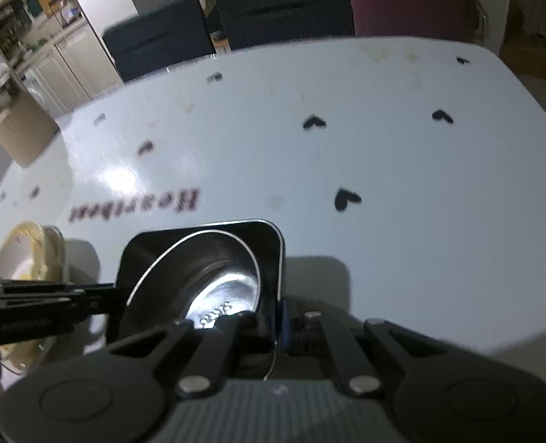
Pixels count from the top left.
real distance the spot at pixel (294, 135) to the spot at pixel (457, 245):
208 millimetres
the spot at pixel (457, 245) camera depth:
211 millimetres
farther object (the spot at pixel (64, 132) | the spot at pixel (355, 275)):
the spot at pixel (64, 132)
